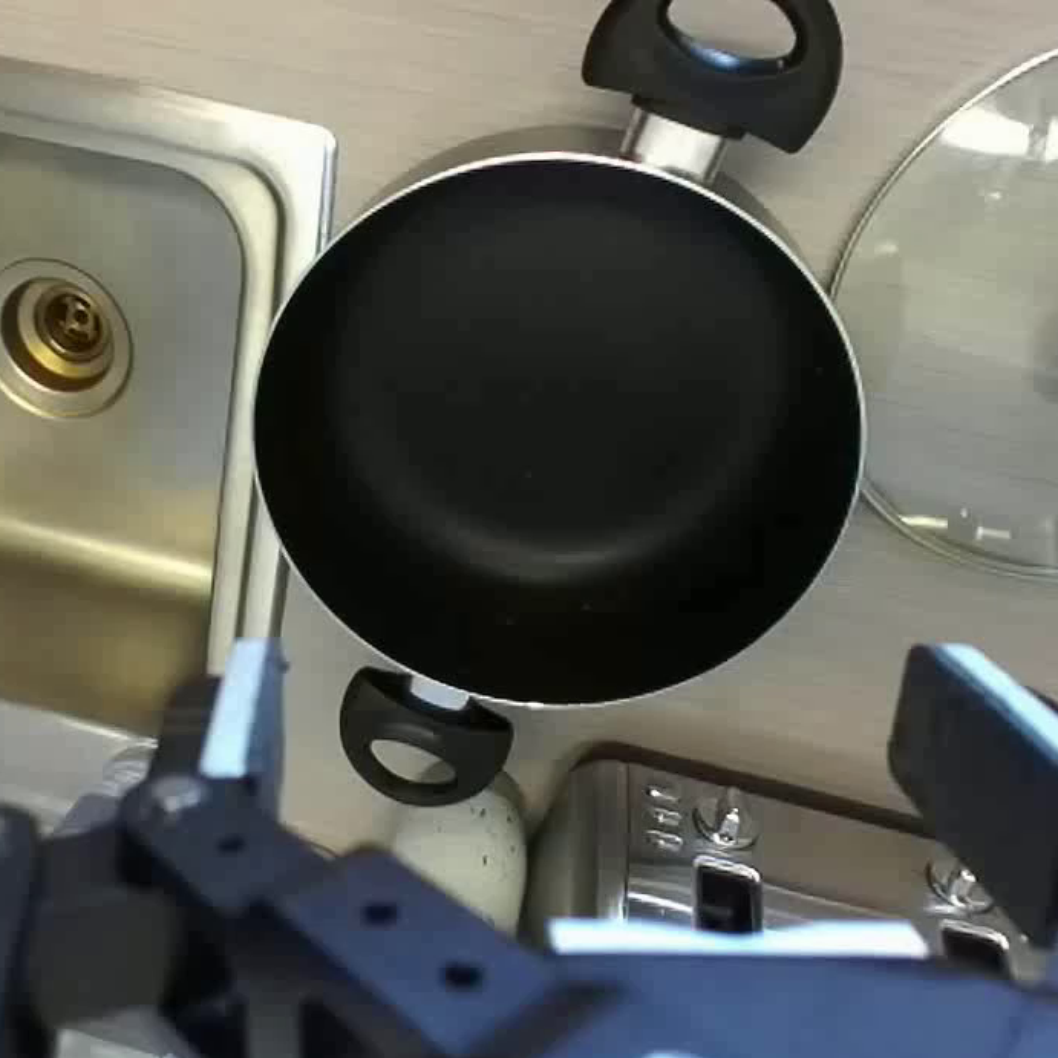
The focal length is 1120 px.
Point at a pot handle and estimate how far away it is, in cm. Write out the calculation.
Location: (729, 94)
Edges: (582, 75), (838, 75)
Size in the image = 838 - 582 = 256 px
Actual size ~ 8.2 cm
Distance from the camera = focal length * actual size / size in the image = 1120 * 8.2 / 256 = 35.9 cm
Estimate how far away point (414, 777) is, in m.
0.583
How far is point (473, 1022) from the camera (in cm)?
8.1
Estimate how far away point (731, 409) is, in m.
0.535
